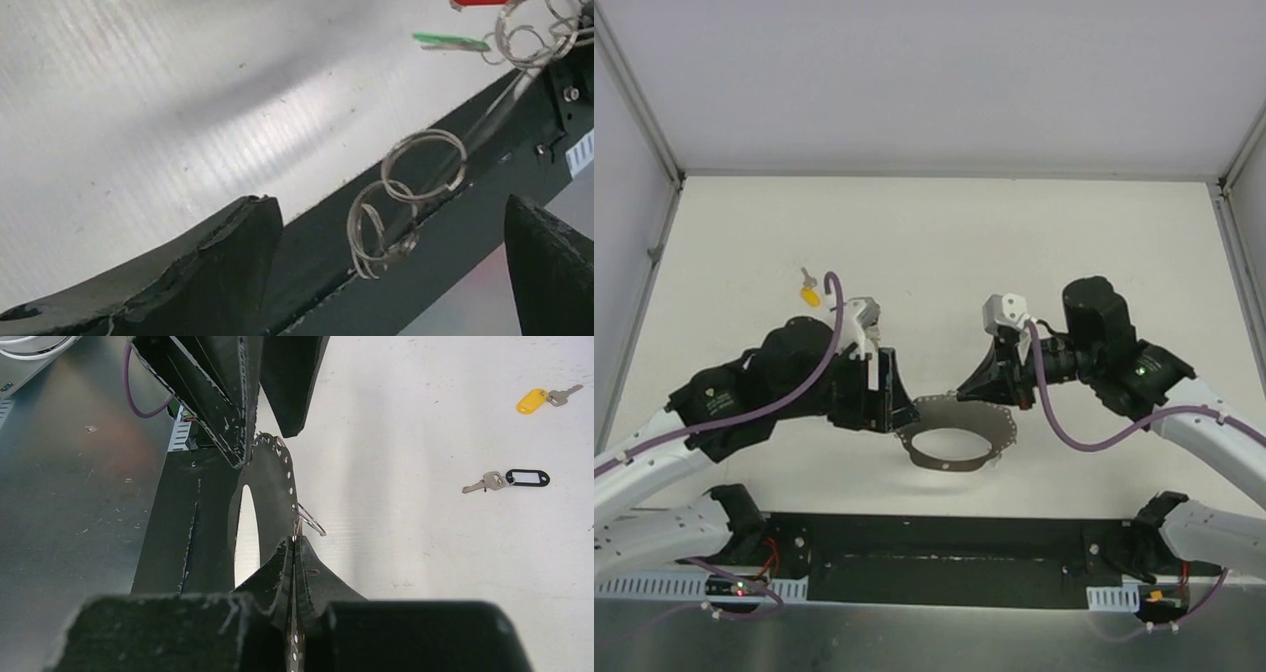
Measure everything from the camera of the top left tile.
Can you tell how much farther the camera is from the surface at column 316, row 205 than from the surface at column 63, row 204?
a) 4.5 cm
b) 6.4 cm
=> b
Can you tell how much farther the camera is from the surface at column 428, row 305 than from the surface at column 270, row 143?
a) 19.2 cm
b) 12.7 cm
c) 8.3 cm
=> c
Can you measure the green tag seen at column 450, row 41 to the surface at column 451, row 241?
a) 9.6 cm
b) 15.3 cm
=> b
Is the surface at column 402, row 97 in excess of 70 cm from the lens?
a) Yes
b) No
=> b
